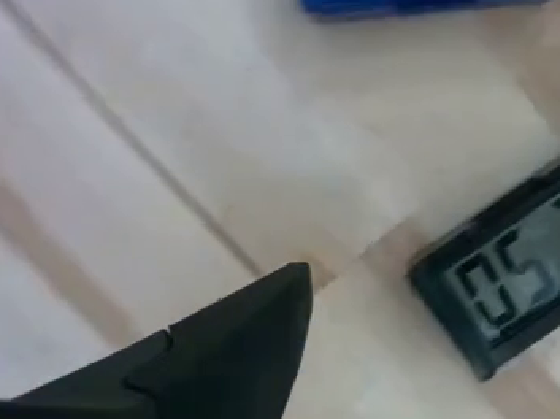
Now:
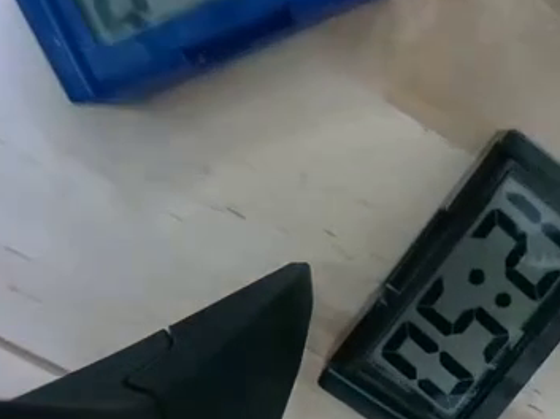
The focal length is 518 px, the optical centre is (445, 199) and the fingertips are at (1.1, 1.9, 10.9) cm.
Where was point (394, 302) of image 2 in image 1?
[477, 236]
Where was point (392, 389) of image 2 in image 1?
[455, 300]
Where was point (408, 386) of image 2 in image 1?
[467, 302]
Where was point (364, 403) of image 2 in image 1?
[429, 304]
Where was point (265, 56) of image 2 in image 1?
[437, 21]
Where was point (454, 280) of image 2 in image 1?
[527, 233]
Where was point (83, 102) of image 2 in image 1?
[305, 14]
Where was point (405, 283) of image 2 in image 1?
[489, 224]
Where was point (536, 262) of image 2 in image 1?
out of view
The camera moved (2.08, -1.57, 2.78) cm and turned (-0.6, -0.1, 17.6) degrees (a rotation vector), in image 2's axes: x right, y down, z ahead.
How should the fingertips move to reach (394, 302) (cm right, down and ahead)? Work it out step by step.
In image 1: (477, 236)
Lens distortion: small
With the camera's turn undone = (477, 236) rotated by (0.6, 0.1, -17.6) degrees = (487, 219)
Shift in x = 487 - 394 = 93 px
Pixels from centre = 487 - 445 = 42 px
Depth = (focal length * move right - pixels from centre * move ahead) / shift = (518 * 2.08 - 42 * 2.78) / 93 = (1077.44 - 116.76) / 93 = 960.68 / 93 = 10.3 cm
Right of the camera = (x - centre x) * depth / focal length = (394 - 445) * 10.3 / 518 = -1.0 cm
Down from the camera = (y - centre y) * depth / focal length = (302 - 199) * 10.3 / 518 = 2.0 cm
From the fingertips = (right, down, depth) - fingertips = (-1.0, 2.0, 10.3) - (1.1, 1.9, 10.9) = (-2.1, 0.1, -0.6) cm
Between the fingers? maybe
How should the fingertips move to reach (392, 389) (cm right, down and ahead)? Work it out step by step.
In image 1: (455, 300)
Lens distortion: small
With the camera's turn undone = (455, 300) rotated by (0.6, 0.1, -17.6) degrees = (485, 287)
Shift in y = 287 - 389 = -102 px
Pixels from centre = 287 - 199 = 88 px
Depth = (focal length * move down - pixels from centre * move ahead) / shift = (518 * (-1.57) - 88 * 2.78) / (-102) = (-813.26 - 244.64) / (-102) = -1057.9 / (-102) = 10.4 cm
Right of the camera = (x - centre x) * depth / focal length = (392 - 445) * 10.4 / 518 = -1.1 cm
Down from the camera = (y - centre y) * depth / focal length = (389 - 199) * 10.4 / 518 = 3.8 cm
From the fingertips = (right, down, depth) - fingertips = (-1.1, 3.8, 10.4) - (1.1, 1.9, 10.9) = (-2.2, 1.9, -0.5) cm
Between the fingers? maybe
